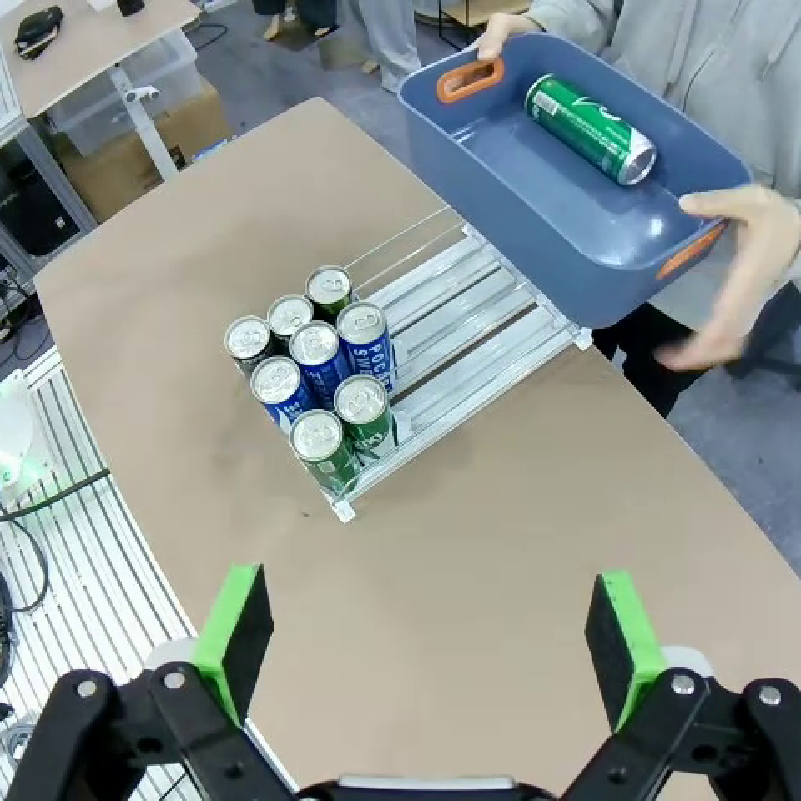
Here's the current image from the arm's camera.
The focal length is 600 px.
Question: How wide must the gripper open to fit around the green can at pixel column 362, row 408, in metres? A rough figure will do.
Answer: 0.05 metres.

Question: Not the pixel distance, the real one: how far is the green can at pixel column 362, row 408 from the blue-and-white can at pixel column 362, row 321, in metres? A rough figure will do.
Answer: 0.10 metres.

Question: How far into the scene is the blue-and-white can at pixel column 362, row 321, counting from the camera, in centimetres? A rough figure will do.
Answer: 61 centimetres.

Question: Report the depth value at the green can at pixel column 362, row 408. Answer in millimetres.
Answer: 569 millimetres.

